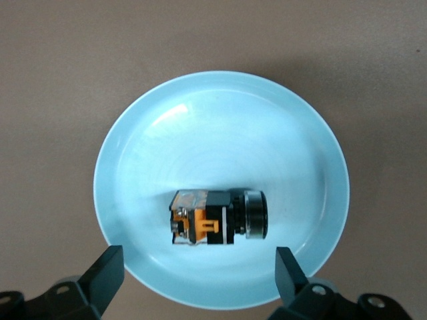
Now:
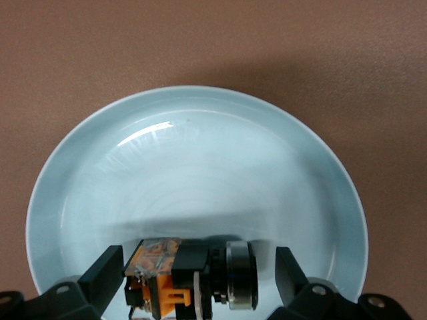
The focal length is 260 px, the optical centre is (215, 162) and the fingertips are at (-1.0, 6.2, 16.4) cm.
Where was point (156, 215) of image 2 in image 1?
[189, 171]
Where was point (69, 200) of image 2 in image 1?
[122, 158]
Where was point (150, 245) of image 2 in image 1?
[184, 193]
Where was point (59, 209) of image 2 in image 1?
[115, 165]
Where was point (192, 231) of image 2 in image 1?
[217, 183]
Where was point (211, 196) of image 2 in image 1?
[232, 157]
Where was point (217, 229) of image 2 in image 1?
[236, 183]
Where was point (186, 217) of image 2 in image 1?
[213, 172]
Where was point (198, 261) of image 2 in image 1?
[224, 199]
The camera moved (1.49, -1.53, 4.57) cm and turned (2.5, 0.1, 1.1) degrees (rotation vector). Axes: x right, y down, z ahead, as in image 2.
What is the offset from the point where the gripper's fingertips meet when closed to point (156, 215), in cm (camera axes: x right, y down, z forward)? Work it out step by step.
Same point in image 1: (189, 171)
Lens distortion: small
Corrected for the turn = (189, 171) rotated by (-2.5, -0.1, -1.1) degrees = (189, 183)
Shift in x = 189 - 156 = 33 px
Pixels from centre = 189 - 215 = -26 px
Depth = (focal length * move right - pixels from centre * move ahead) / shift = (260 * 1.49 - (-26) * 4.57) / 33 = (387.4 - (-118.82)) / 33 = 506.22 / 33 = 15.3 cm
Right of the camera = (x - centre x) * depth / focal length = (156 - 215) * 15.3 / 260 = -3.5 cm
Down from the camera = (y - centre y) * depth / focal length = (215 - 162) * 15.3 / 260 = 3.1 cm
Offset = (right, down, depth) - fingertips = (-3.5, 3.1, 15.3) - (-1.0, 6.2, 16.4) = (-2.5, -3.1, -1.1) cm
Between the fingers? no
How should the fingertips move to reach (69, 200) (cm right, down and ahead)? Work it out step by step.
Same point in image 1: (122, 158)
Lens distortion: small
Corrected for the turn = (122, 158) rotated by (-2.5, -0.1, -1.1) degrees = (121, 171)
Shift in x = 121 - 69 = 52 px
Pixels from centre = 121 - 215 = -94 px
Depth = (focal length * move right - pixels from centre * move ahead) / shift = (260 * 1.49 - (-94) * 4.57) / 52 = (387.4 - (-429.58)) / 52 = 816.98 / 52 = 15.7 cm
Right of the camera ≈ -9.0 cm
Down from the camera ≈ 2.3 cm
Offset = (right, down, depth) - fingertips = (-9.0, 2.3, 15.7) - (-1.0, 6.2, 16.4) = (-8.0, -3.9, -0.7) cm
Between the fingers? no
